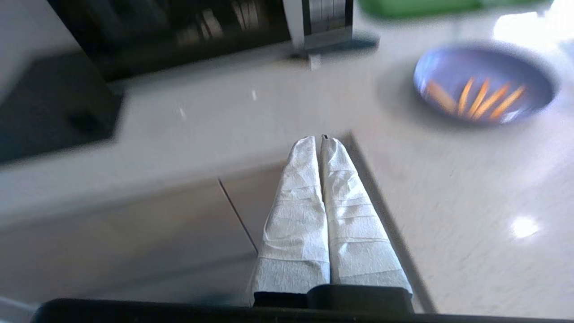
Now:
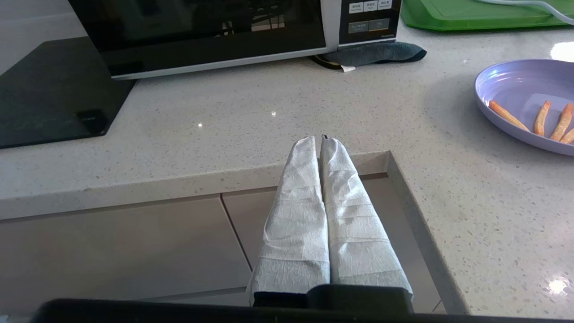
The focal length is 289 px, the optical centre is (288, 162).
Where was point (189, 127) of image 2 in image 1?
[184, 124]
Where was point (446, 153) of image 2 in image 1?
[393, 128]
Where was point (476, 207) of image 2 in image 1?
[412, 168]
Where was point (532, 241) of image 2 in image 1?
[449, 188]
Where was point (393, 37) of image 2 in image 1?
[350, 30]
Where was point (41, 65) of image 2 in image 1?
[26, 74]
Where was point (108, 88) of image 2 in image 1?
[101, 93]
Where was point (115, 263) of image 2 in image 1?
[133, 244]
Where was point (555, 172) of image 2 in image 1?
[470, 137]
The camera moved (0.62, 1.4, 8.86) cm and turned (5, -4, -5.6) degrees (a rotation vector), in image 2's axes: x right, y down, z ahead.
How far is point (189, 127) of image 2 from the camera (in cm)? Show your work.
In image 1: (184, 124)
Lens distortion: small
Without the rotation = (184, 124) rotated by (-5, 4, 5.6) degrees = (210, 141)
Shift in x = 210 − 189 = 21 px
Pixels from centre = 210 − 288 = -78 px
Depth = (focal length × move right − pixels from centre × move ahead) / shift = (289 × 0.62 − (-78) × 8.86) / 21 = (179.18 − (-691.08)) / 21 = 870.26 / 21 = 41.4 cm
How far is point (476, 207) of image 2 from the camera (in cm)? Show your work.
In image 1: (412, 168)
Lens distortion: small
Without the rotation = (412, 168) rotated by (-5, 4, 5.6) degrees = (435, 208)
Shift in x = 435 − 476 = -41 px
Pixels from centre = 435 − 288 = 147 px
Depth = (focal length × move right − pixels from centre × move ahead) / shift = (289 × 0.62 − 147 × 8.86) / (-41) = (179.18 − 1302.42) / (-41) = -1123.24 / (-41) = 27.4 cm
